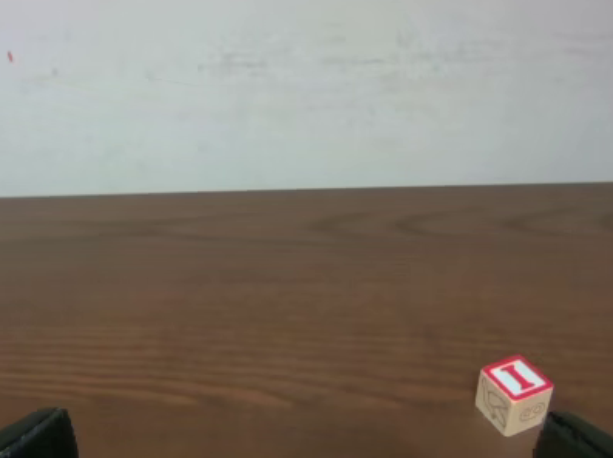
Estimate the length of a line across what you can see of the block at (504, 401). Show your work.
Physical size ~ 4.1 cm
Endpoints: (487, 419), (537, 370)
Apparent size = sqrt((537 - 487)**2 + (419 - 370)**2) = 70 px
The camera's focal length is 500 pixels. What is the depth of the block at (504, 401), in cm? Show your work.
Distance = focal length * physical size / apparent size = 500 * 4.1 / 70 = 29.3 cm
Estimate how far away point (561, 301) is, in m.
0.40
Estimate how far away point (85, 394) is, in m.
0.34
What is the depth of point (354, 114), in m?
0.61
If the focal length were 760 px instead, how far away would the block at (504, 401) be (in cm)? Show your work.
Distance = focal length * physical size / apparent size = 760 * 4.1 / 70 = 44.5 cm
